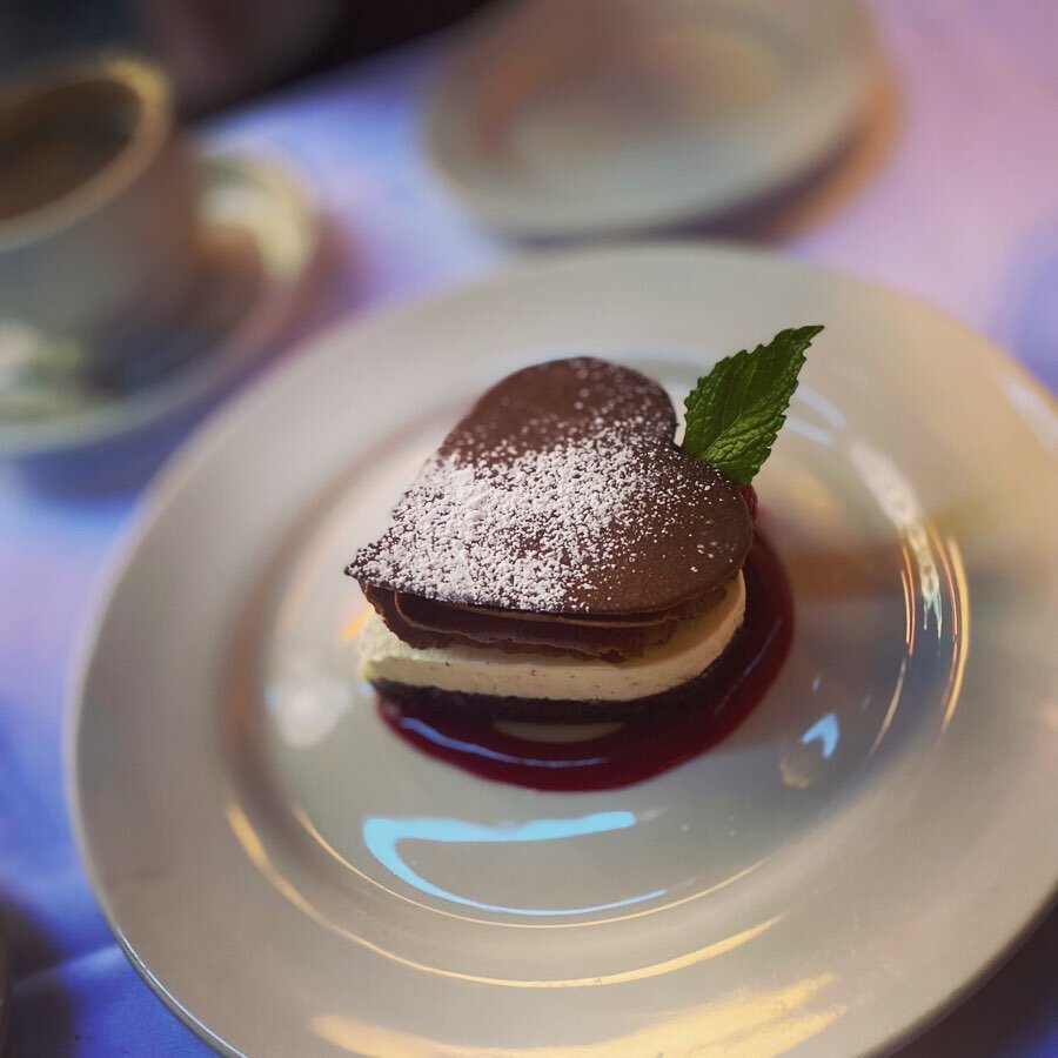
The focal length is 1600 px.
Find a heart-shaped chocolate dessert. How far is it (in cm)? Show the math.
Location: (558, 523)
Endpoints: (350, 573), (735, 484)
Apparent size = √((735 - 350)² + (573 - 484)²) = 395 px
True size ≈ 8.3 cm
Distance from the camera = focal length · true size / apparent size = 1600 · 8.3 / 395 = 33.6 cm
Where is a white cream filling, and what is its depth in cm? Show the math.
Location: (554, 668)
Endpoints: (360, 671), (730, 640)
Apparent size = √((730 - 360)² + (671 - 640)²) = 371 px
True size ≈ 8.1 cm
Distance from the camera = focal length · true size / apparent size = 1600 · 8.1 / 371 = 34.9 cm
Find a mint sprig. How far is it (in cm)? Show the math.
Location: (745, 404)
Endpoints: (707, 462), (797, 327)
Apparent size = √((797 - 707)² + (462 - 327)²) = 162 px
True size ≈ 3.3 cm
Distance from the camera = focal length · true size / apparent size = 1600 · 3.3 / 162 = 32.6 cm
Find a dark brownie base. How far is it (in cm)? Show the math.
Location: (561, 707)
Endpoints: (381, 696), (716, 696)
Apparent size = 716 - 381 = 335 px
True size ≈ 7.5 cm
Distance from the camera = focal length · true size / apparent size = 1600 · 7.5 / 335 = 35.8 cm
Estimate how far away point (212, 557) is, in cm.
39.5
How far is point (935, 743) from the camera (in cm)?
31.3
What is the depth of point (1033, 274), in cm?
41.2
